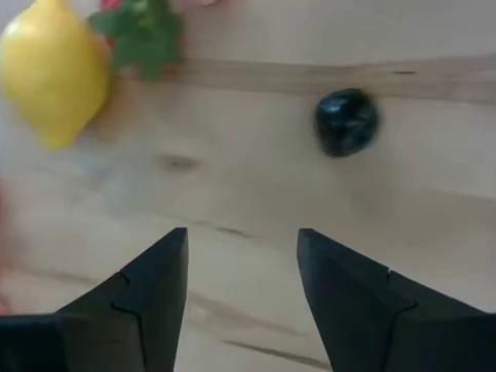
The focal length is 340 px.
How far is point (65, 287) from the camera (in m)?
0.20
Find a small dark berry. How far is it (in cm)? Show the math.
Location: (345, 121)
Edge pixels: (316, 132), (378, 111)
Size in pixels = √((378 - 316)² + (132 - 111)²) = 65 px
Physical size ≈ 2.3 cm
Distance from the camera = focal length × physical size / size in pixels = 340 × 2.3 / 65 = 12.0 cm
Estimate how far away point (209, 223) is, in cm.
16.7
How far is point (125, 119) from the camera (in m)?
0.17
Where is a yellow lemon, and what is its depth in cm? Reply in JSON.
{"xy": [54, 68], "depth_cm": 14.5}
